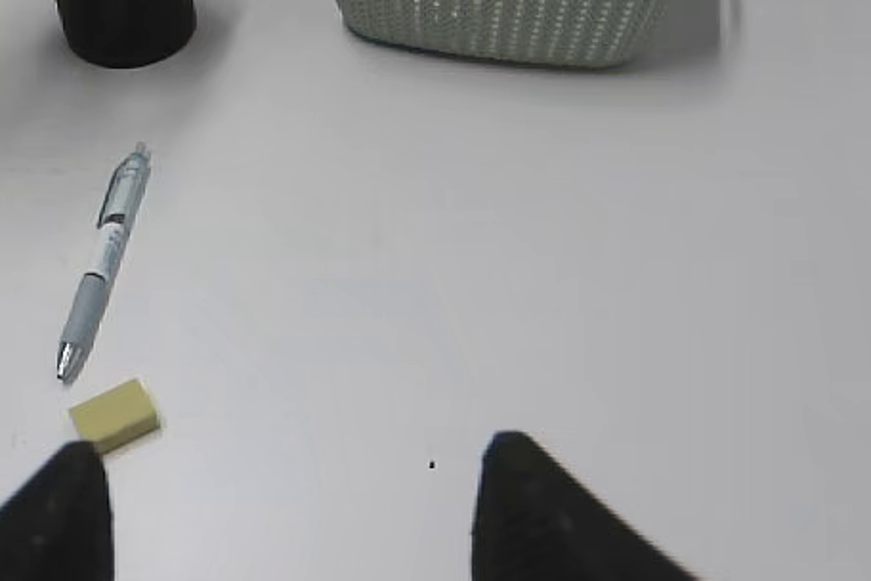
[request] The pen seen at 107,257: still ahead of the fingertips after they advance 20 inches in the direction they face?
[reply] No.
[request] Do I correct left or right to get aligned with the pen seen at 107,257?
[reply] Left!
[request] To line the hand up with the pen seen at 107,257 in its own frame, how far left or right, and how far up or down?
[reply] 3.1 inches left; 3.0 inches down.
